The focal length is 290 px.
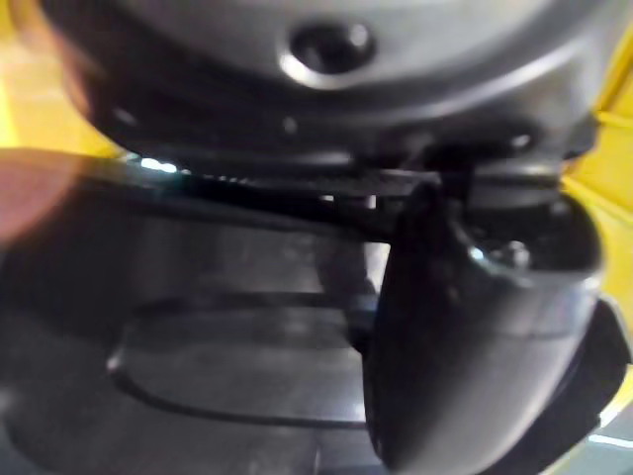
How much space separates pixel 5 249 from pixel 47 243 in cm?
1.1

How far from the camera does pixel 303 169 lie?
56mm

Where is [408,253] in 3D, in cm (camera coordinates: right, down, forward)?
(1.6, 0.0, 6.1)

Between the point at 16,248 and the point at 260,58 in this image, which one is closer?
the point at 260,58

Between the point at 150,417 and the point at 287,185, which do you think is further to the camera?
the point at 150,417

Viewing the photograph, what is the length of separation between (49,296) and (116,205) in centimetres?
3.6

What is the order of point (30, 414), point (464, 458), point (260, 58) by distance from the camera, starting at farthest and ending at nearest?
point (30, 414)
point (464, 458)
point (260, 58)

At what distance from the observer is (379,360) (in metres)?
0.074

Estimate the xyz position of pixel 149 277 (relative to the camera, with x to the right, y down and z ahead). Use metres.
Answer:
(-0.052, 0.007, 0.085)

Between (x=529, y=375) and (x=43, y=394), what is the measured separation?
0.137 meters

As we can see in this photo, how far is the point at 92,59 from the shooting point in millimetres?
46

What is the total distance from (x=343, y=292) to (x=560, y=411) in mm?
109

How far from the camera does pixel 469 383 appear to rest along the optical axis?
0.057 meters

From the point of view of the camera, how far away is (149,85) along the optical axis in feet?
0.156

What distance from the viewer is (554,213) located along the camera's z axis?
53mm

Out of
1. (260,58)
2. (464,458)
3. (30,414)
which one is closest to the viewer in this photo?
(260,58)

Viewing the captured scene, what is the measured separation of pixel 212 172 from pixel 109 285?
0.052 meters

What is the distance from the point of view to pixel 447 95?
0.045 m

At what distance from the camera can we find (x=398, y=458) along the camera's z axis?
75 millimetres

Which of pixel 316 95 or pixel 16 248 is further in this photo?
pixel 16 248

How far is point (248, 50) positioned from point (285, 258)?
53 mm

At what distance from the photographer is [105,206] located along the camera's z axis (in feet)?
0.246

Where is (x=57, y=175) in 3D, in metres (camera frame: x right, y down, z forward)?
(-0.066, -0.019, 0.072)
